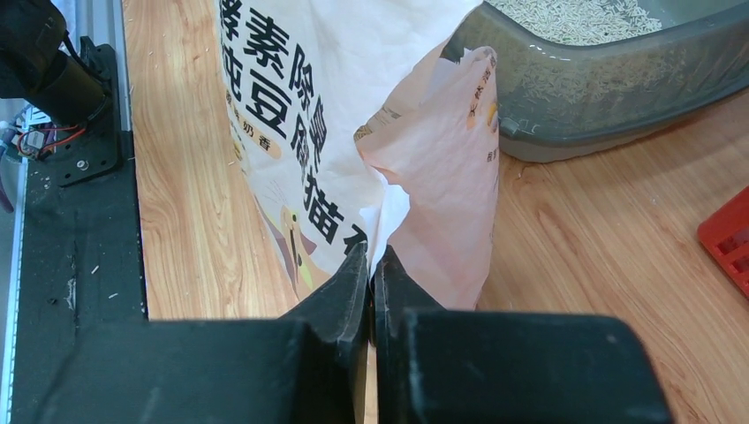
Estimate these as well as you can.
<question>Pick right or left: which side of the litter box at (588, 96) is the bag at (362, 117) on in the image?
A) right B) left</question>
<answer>B)</answer>
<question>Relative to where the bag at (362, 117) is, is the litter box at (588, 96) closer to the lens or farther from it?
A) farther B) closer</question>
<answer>A)</answer>
